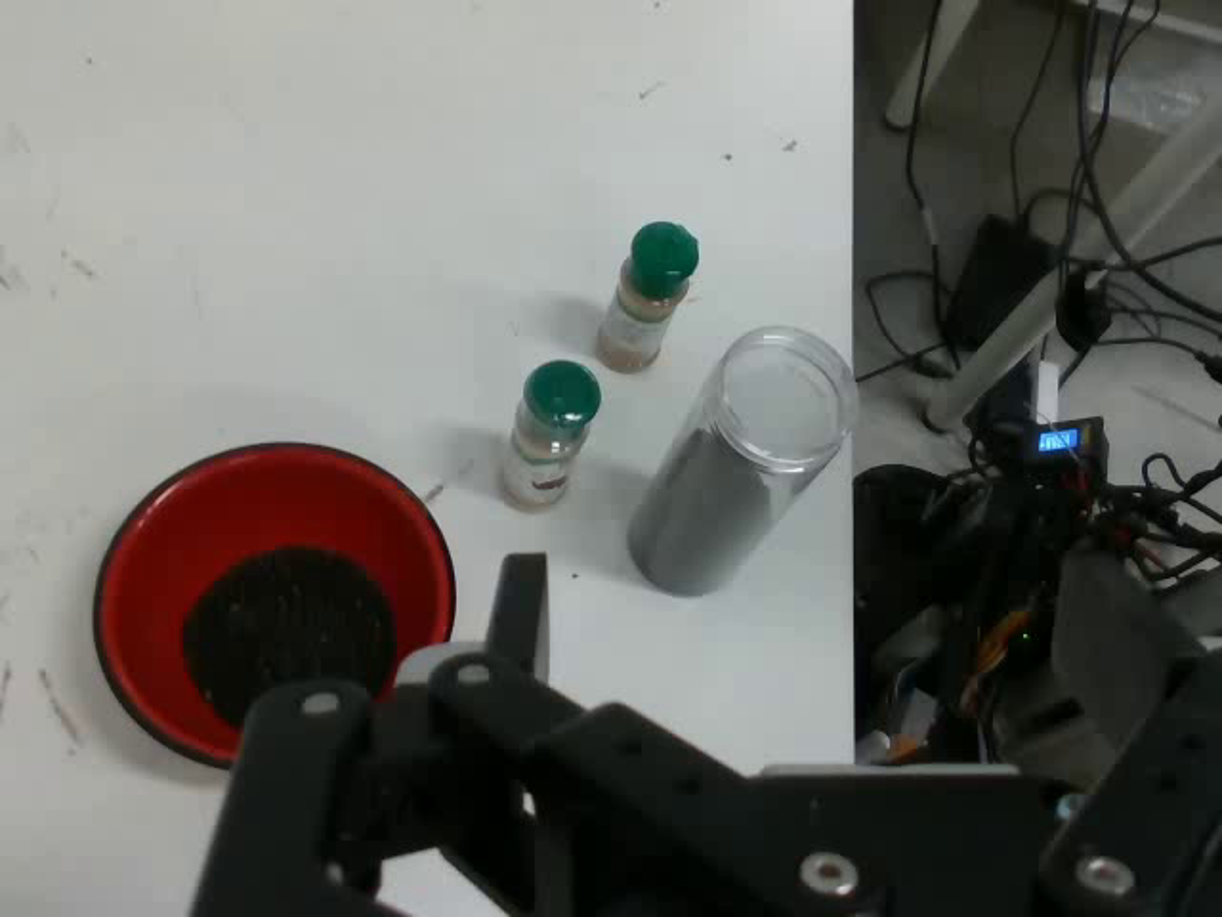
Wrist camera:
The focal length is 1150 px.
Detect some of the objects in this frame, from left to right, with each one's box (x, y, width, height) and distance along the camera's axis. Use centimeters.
red bowl: [94, 443, 360, 323]; 55.9 cm
spice jar with green lid: [502, 361, 99, 149]; 54.3 cm
spice jar with green lid: [596, 222, 103, 151]; 59.5 cm
clear plastic jar: [628, 327, 229, 269]; 48.3 cm
black power adapter: [945, 214, 111, 136]; 146.0 cm

